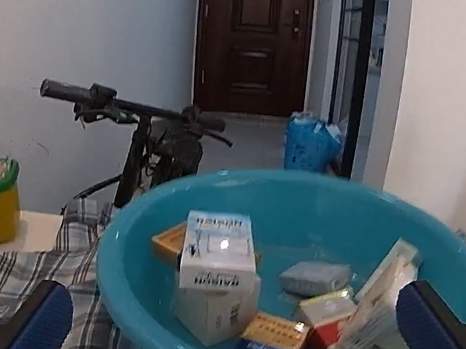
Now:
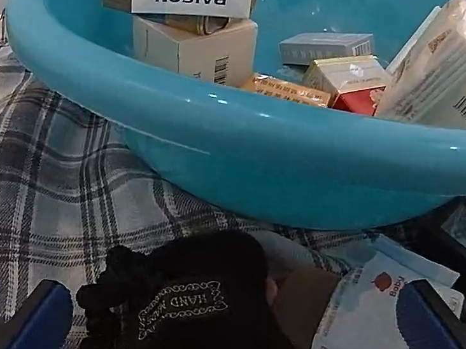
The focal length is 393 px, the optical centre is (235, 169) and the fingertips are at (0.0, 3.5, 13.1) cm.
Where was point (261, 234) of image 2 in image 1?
out of view
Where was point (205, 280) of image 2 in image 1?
out of view
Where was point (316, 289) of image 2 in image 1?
out of view
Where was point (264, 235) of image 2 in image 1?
out of view
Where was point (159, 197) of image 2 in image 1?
out of view
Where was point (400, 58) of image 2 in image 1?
[364, 291]
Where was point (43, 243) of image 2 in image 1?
out of view
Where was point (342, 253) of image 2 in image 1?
out of view
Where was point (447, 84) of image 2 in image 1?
[381, 326]
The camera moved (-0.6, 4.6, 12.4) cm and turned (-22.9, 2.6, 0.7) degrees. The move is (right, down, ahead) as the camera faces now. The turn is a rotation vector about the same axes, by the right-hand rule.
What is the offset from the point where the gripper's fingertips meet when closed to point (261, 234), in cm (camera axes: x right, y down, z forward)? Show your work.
Match in image 1: out of view, so can't triangulate
Estimated depth: about 17.0 cm
Right of the camera = (x - centre x) * depth / focal length = (261 - 235) * 17.0 / 393 = 1.1 cm
Down from the camera = (y - centre y) * depth / focal length = (234 - 169) * 17.0 / 393 = 2.8 cm
From the fingertips = (right, down, depth) - fingertips = (1.1, 2.8, 17.0) - (0.0, 3.5, 13.1) = (1.1, -0.7, 3.9) cm
Would closing now pinch that exact spot? no
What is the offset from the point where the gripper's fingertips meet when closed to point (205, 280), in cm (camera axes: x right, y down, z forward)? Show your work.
Match in image 1: out of view, so can't triangulate
Estimated depth: about 12.5 cm
Right of the camera = (x - centre x) * depth / focal length = (205 - 235) * 12.5 / 393 = -1.0 cm
Down from the camera = (y - centre y) * depth / focal length = (280 - 169) * 12.5 / 393 = 3.5 cm
From the fingertips = (right, down, depth) - fingertips = (-1.0, 3.5, 12.5) - (0.0, 3.5, 13.1) = (-1.0, 0.0, -0.6) cm
Would closing now pinch that exact spot? yes
